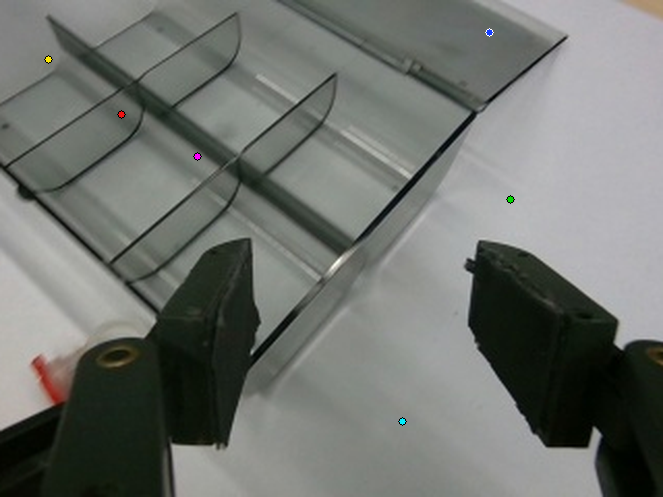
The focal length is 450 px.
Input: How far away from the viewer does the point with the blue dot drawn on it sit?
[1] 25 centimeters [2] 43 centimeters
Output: [1]
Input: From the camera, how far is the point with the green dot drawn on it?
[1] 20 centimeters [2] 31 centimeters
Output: [1]
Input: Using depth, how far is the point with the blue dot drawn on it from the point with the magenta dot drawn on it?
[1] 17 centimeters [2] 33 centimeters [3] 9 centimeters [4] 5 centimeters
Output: [1]
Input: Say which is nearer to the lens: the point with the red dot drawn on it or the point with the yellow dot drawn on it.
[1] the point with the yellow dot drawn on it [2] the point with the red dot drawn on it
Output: [2]
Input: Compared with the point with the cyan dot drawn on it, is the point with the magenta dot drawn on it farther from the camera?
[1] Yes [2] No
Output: [1]
